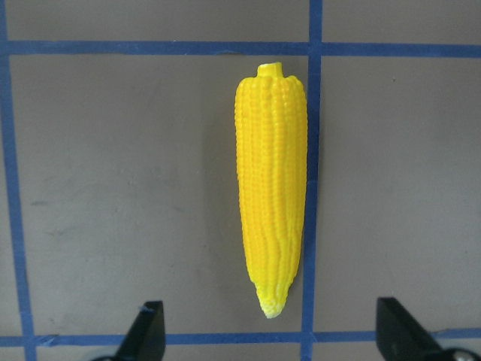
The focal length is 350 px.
Operator: Is the gap between the fingertips and the corn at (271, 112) smaller than 8.3 cm?
Robot: No
